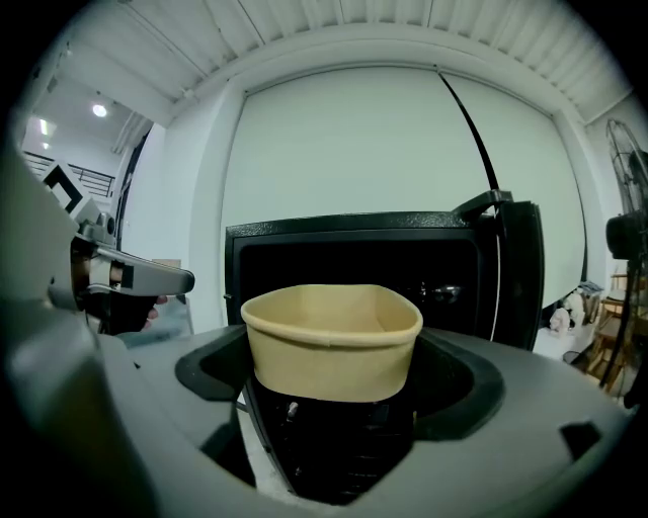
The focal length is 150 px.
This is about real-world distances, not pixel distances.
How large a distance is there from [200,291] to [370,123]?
147.7 cm

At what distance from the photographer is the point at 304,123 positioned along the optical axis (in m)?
0.83

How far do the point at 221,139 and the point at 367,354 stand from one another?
59.46 inches

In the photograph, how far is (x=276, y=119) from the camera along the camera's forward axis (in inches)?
34.80

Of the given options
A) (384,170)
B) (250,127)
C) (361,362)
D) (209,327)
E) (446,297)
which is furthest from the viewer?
(250,127)

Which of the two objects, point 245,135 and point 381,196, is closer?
point 381,196

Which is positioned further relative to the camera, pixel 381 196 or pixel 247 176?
pixel 247 176

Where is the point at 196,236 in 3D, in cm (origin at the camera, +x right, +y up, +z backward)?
(-81.7, 12.2, -79.2)

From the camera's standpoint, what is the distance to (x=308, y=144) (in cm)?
81.7

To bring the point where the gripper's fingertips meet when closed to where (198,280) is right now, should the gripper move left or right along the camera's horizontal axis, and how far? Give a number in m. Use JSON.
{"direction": "left", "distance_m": 0.794}

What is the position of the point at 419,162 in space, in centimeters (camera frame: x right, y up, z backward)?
(49.7, 49.9, -67.0)

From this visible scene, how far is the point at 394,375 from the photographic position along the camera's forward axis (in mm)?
76

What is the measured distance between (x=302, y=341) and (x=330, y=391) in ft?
0.14

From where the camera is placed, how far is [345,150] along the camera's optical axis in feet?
2.51

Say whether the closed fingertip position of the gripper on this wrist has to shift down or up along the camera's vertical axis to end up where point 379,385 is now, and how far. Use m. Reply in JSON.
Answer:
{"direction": "down", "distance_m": 0.027}

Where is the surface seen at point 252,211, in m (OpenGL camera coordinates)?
(-0.464, 0.274, -0.885)

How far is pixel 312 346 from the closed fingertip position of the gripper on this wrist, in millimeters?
36

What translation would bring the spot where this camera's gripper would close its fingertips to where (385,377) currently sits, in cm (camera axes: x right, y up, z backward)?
(4.2, -2.0, 3.3)

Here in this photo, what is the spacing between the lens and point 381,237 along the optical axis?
0.550 feet

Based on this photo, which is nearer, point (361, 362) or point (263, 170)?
point (361, 362)

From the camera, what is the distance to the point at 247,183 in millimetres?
906

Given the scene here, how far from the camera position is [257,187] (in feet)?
2.90

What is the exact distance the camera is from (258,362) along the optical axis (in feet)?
0.28

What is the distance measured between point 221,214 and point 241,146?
56.4 cm

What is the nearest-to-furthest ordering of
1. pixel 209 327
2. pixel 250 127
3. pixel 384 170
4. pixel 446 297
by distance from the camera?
1. pixel 446 297
2. pixel 384 170
3. pixel 209 327
4. pixel 250 127

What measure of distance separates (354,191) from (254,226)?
661 millimetres

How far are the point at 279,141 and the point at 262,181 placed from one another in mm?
313
